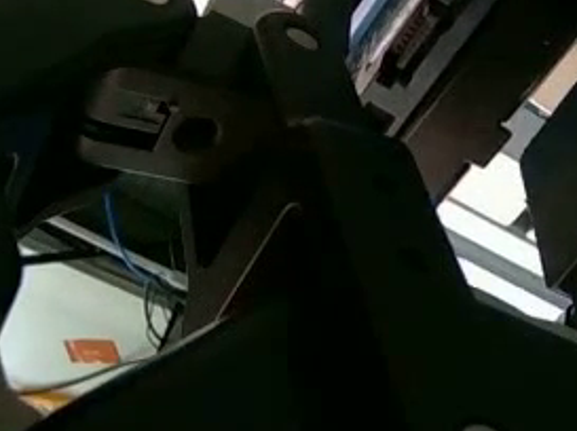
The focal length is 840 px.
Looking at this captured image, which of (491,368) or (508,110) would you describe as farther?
(508,110)

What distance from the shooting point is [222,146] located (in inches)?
4.40

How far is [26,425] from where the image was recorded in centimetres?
6.9

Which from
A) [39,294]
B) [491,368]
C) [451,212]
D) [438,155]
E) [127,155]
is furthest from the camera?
[39,294]

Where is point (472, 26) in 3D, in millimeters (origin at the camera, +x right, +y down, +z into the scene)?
(27, -28, 120)

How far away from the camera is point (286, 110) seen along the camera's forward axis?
3.86 inches

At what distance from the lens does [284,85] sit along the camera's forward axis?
0.334 ft

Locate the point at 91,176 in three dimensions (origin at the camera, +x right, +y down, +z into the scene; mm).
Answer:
(-25, -5, 110)

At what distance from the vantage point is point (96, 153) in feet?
0.352

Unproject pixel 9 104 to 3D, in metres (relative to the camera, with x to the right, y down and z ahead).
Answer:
(-0.027, -0.011, 0.083)

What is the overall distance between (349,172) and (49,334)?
1441 mm

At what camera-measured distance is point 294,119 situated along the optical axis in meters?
0.096

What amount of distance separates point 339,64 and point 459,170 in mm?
35

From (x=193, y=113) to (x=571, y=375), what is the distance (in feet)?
0.180

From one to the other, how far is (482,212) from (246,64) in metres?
0.235

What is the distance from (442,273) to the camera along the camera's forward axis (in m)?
0.080

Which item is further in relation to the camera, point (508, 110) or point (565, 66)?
point (565, 66)

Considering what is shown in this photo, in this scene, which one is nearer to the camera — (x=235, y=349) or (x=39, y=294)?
(x=235, y=349)

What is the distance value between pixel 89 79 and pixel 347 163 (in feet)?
0.101

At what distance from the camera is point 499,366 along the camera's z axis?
74 millimetres

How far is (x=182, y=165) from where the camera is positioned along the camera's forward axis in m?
0.112

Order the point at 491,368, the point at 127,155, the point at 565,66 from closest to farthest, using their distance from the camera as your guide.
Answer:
1. the point at 491,368
2. the point at 127,155
3. the point at 565,66

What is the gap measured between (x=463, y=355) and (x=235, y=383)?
1.9 cm
